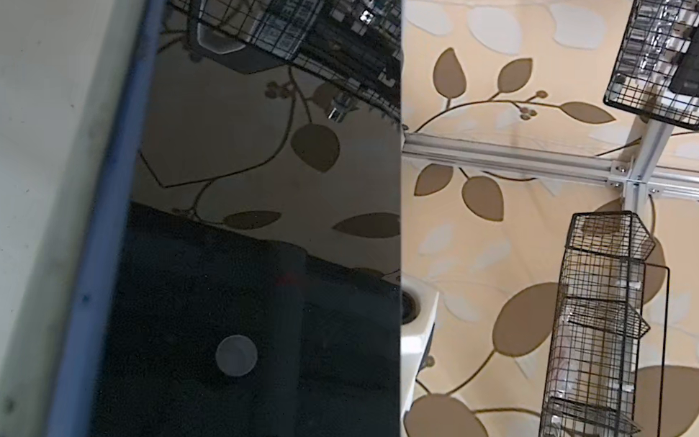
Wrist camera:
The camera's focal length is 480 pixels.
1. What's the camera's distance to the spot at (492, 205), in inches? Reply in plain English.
The spot at (492, 205) has a depth from the camera of 33.1 in.
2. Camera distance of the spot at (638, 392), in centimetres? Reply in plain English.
The spot at (638, 392) has a depth from the camera of 64.2 cm.
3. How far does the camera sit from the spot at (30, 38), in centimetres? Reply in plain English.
In this image, the depth of the spot at (30, 38) is roughly 28.0 cm.
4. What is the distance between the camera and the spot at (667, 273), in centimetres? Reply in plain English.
Measured from the camera, the spot at (667, 273) is 69.3 cm away.
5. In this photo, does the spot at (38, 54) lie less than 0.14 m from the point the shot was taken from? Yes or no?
no
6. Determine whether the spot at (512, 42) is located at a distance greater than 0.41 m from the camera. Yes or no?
yes
